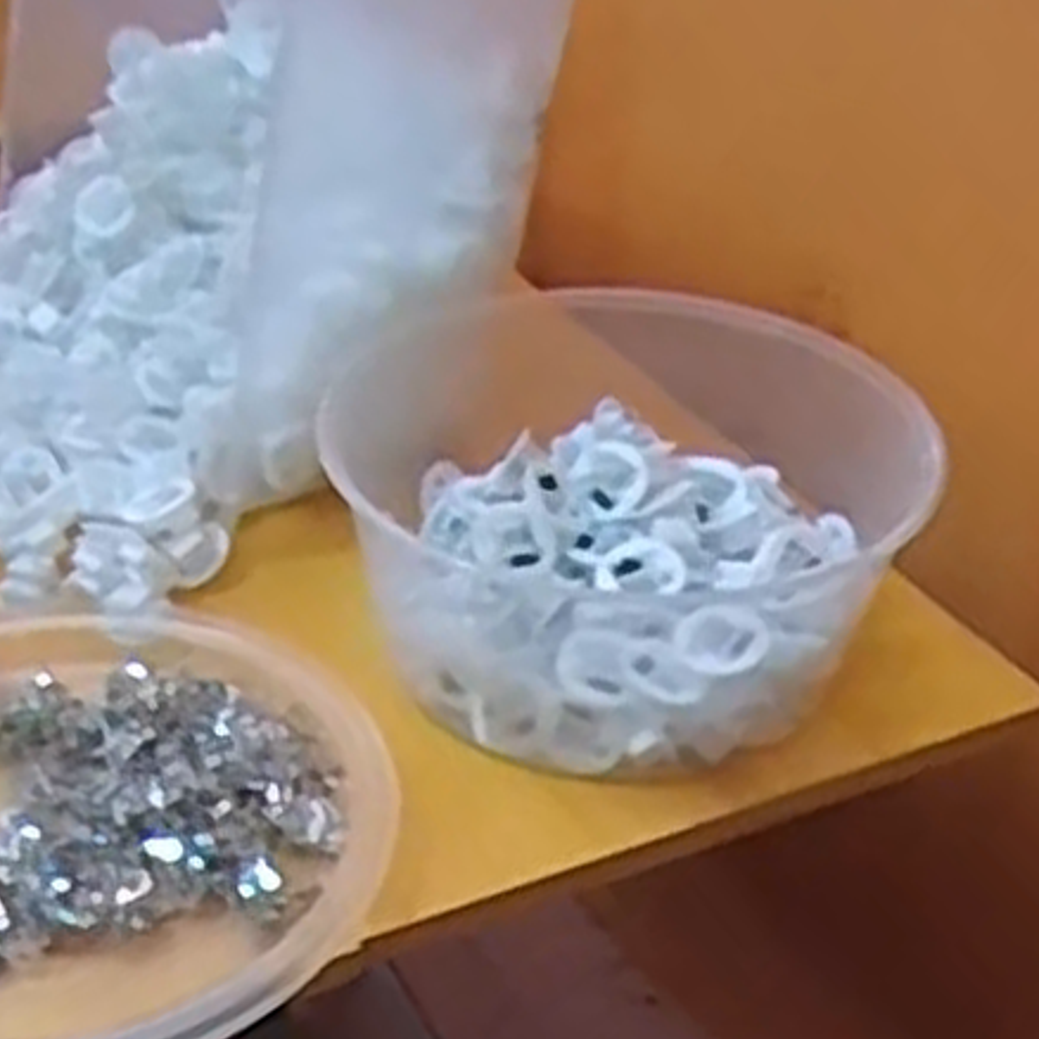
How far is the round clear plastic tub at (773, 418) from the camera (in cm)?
70.0
